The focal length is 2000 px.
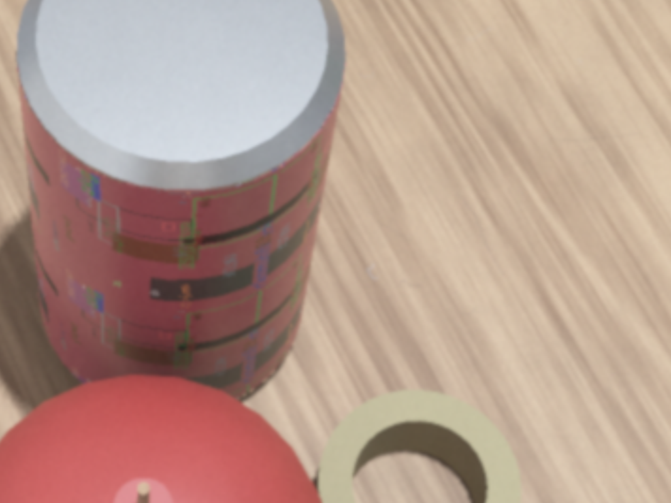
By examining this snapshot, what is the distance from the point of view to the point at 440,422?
476mm

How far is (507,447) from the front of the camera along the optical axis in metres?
0.475

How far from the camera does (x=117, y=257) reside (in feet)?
1.365

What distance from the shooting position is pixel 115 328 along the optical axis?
44.8cm

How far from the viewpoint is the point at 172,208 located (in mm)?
393

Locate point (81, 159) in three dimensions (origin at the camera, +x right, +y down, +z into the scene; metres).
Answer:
(-0.049, -0.018, 0.387)

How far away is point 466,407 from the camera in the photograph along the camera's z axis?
47.9 cm

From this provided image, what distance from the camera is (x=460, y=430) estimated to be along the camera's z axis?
0.476 meters

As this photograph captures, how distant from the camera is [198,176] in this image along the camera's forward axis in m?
0.386

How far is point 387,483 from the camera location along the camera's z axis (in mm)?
489
